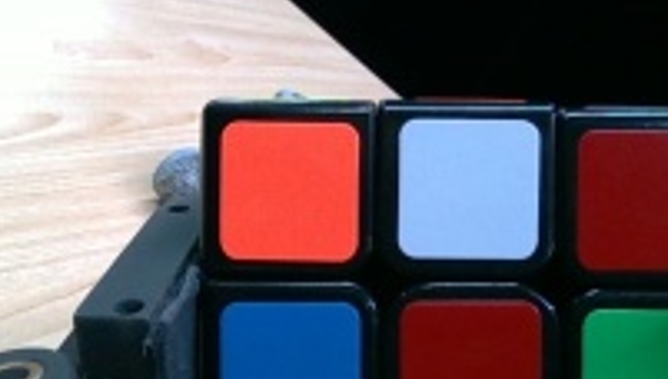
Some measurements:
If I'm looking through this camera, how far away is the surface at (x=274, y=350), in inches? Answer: 3.2 in
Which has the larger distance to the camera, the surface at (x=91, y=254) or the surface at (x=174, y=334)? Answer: The surface at (x=91, y=254)
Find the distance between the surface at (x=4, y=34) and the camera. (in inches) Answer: 14.5 in
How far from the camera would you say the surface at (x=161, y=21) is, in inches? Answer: 18.9 in
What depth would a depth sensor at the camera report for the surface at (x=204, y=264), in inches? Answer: 3.3 in
